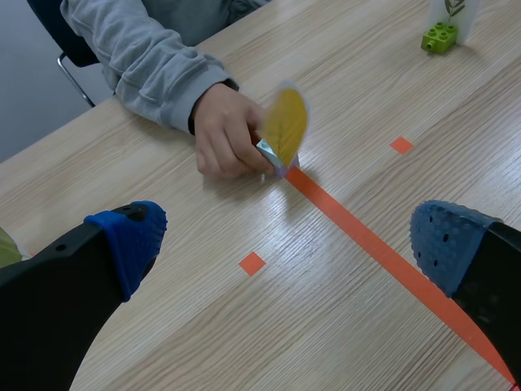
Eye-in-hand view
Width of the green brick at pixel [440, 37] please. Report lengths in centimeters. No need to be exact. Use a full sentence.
A gripper closing on the green brick at pixel [440, 37] needs an opening of about 4 cm.
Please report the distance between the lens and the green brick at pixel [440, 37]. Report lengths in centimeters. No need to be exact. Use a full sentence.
Along the camera's viewing axis, the green brick at pixel [440, 37] is 39 cm out.
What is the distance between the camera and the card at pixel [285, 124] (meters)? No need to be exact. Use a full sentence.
The distance between the lens and the card at pixel [285, 124] is 0.30 m.
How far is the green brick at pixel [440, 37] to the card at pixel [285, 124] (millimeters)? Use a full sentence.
The distance separating the green brick at pixel [440, 37] and the card at pixel [285, 124] is roughly 257 mm.
